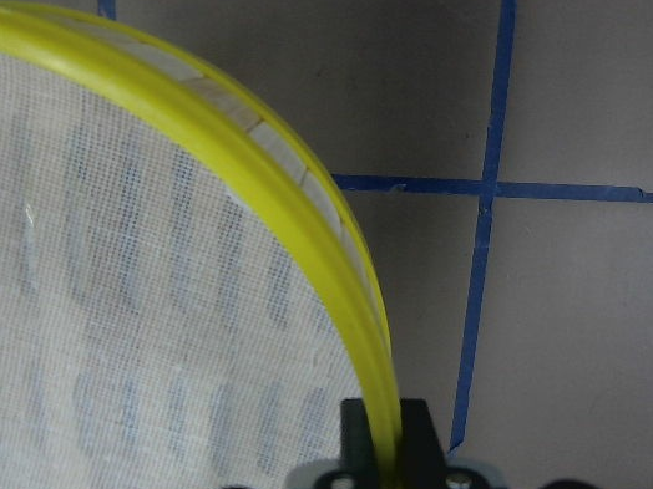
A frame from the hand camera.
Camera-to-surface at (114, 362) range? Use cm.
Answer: As far as I can tell, the surface at (114, 362) is 23.1 centimetres from the camera.
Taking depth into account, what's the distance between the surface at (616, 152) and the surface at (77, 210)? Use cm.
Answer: Straight-line distance, the surface at (616, 152) to the surface at (77, 210): 32.2 centimetres.
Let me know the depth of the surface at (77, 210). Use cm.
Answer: The distance between the camera and the surface at (77, 210) comes out to 21.3 centimetres.
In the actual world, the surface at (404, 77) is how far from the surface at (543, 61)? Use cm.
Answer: distance from the surface at (404, 77) to the surface at (543, 61) is roughly 8.7 centimetres
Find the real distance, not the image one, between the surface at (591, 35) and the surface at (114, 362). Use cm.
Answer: The vector from the surface at (591, 35) to the surface at (114, 362) has a length of 32.3 centimetres.
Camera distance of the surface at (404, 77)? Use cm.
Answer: The distance from the camera to the surface at (404, 77) is 35.1 centimetres.
